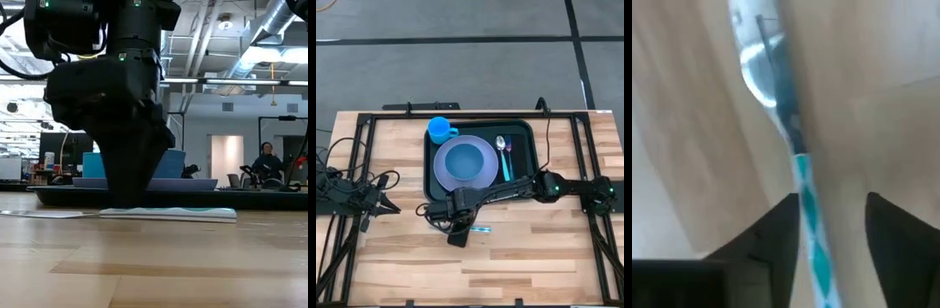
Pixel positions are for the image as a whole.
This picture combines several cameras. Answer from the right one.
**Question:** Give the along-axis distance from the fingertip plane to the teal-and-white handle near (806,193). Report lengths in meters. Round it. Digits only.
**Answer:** 0.01

